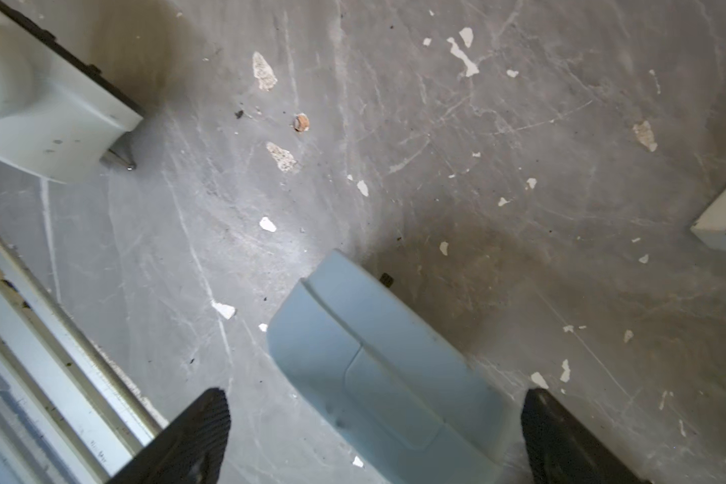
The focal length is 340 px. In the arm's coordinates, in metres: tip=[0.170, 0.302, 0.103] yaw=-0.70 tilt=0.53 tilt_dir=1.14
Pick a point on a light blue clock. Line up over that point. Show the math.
Light blue clock: pixel (346, 327)
Spot straight below the gripper: (396, 318)
Gap right in the image ~ -0.008 m
Gap up in the image ~ 0.020 m (measured parallel to the ground, though from here the point appears below the landing spot)
Image right, in the arm's axes = (cos(yaw), sin(yaw)) = (cos(-0.70), sin(-0.70)) = (0.765, -0.644)
Image up, in the arm's axes = (-sin(yaw), cos(yaw)) = (0.644, 0.765)
Move = gap right * image right + gap up * image up = -0.008 * (0.765, -0.644) + 0.020 * (0.644, 0.765) = (0.007, 0.020) m
Target = tip + move = (0.170, 0.302) + (0.007, 0.020) = (0.177, 0.322) m
Distance to move = sqrt(0.007**2 + 0.020**2) = 0.021 m
Lined up before moving (within 0.02 m)? 0.021 >= 0.02, so no
